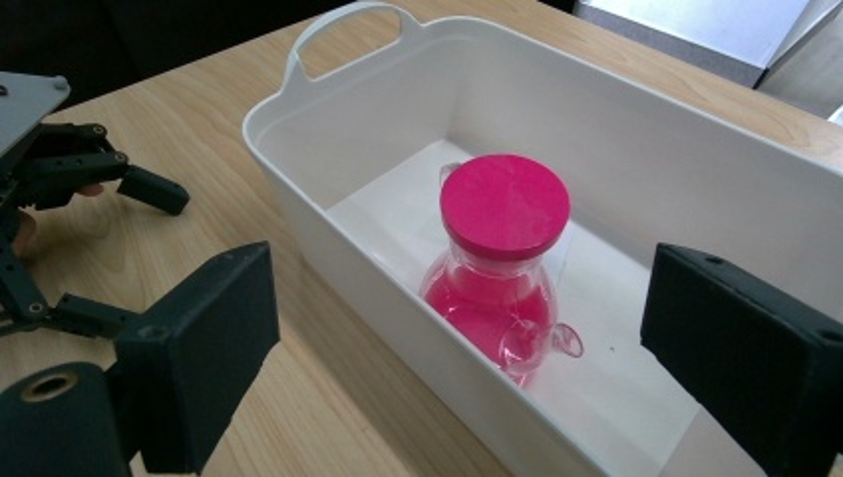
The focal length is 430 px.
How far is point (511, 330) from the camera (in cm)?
17.0
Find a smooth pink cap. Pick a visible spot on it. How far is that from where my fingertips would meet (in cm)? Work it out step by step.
Where the fingertips would meet: at (454, 263), depth ≈ 11.2 cm
Smooth pink cap: at (504, 201), depth ≈ 14.4 cm
Forward = object depth - fingertip depth = 14.4 - 11.2 = 3.2 cm
Right of the fingertips ≈ 1.9 cm
Down from the fingertips ≈ -1.9 cm
Total distance = sqrt(forward^2 + right^2 + down^2) = sqrt(3.2^2 + 1.9^2 + (-1.9)^2) = 4.2 cm
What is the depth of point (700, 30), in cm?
144.2
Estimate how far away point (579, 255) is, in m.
0.275
